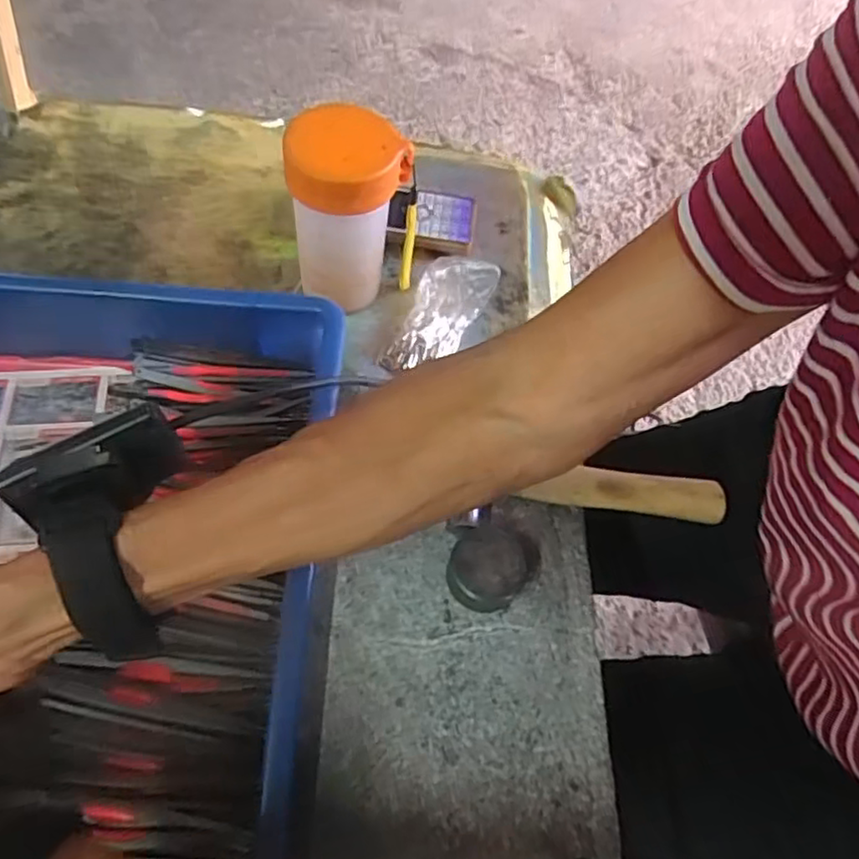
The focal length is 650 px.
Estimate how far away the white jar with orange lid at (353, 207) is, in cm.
44.1
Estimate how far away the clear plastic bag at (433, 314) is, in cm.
49.3
